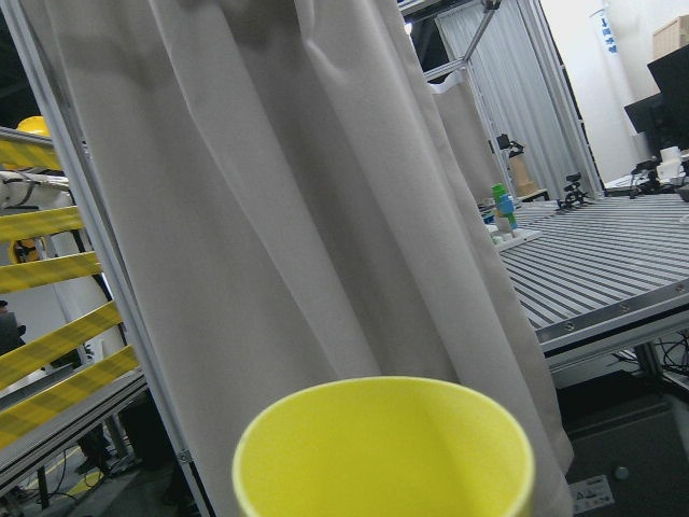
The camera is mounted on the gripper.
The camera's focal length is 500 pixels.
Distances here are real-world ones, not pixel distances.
the spot at <430, 363> → the spot at <549, 219> length:
125 cm.
the spot at <547, 222> depth from viewpoint:
170 cm.
the spot at <640, 218> to the spot at <95, 149> straight line:
117 cm.
the spot at <640, 218> observed depth:
120 cm.
the spot at <549, 219> z-depth:
177 cm.
the spot at <430, 363> depth:
71 cm.
